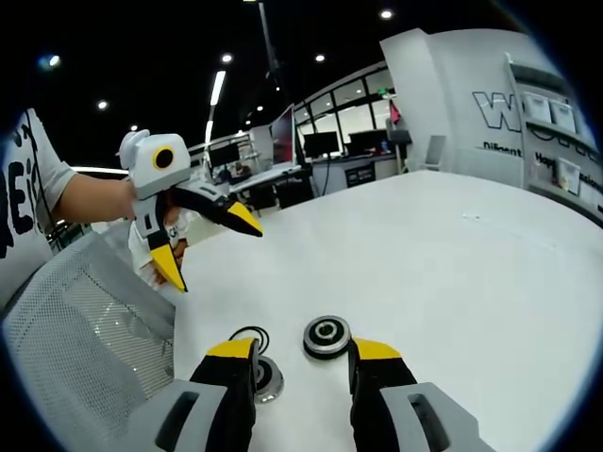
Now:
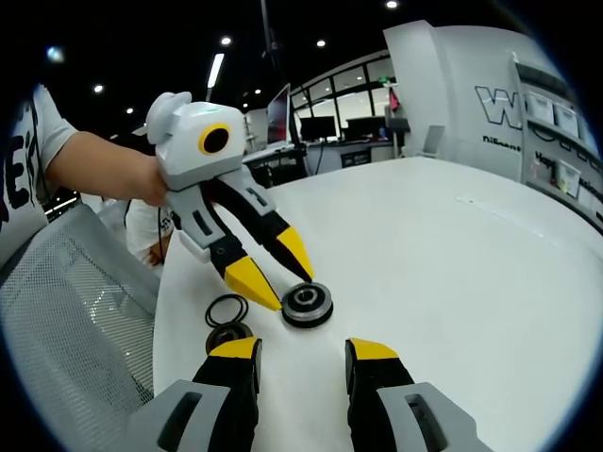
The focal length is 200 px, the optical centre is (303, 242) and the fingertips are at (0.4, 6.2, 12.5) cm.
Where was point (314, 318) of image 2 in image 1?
[335, 351]
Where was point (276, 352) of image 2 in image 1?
[299, 381]
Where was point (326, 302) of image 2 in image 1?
[346, 335]
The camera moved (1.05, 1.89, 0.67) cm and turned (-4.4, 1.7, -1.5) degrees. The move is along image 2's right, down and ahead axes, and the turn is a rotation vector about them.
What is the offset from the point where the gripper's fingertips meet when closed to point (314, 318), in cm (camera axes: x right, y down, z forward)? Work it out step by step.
Same point in image 1: (335, 351)
Lens distortion: too large to triangulate
Estimated depth ~ 14.6 cm
Right of the camera ~ 0.9 cm
Down from the camera ~ 5.9 cm
Offset = (right, down, depth) - fingertips = (0.9, 5.9, 14.6) - (0.4, 6.2, 12.5) = (0.5, -0.3, 2.1) cm
Between the fingers? no
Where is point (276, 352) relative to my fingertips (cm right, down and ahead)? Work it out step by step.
Same point in image 1: (299, 381)
Lens distortion: too large to triangulate
Estimated depth ~ 13.8 cm
Right of the camera ~ -2.1 cm
Down from the camera ~ 8.6 cm
Offset = (right, down, depth) - fingertips = (-2.1, 8.6, 13.8) - (0.4, 6.2, 12.5) = (-2.5, 2.4, 1.3) cm
Between the fingers? no
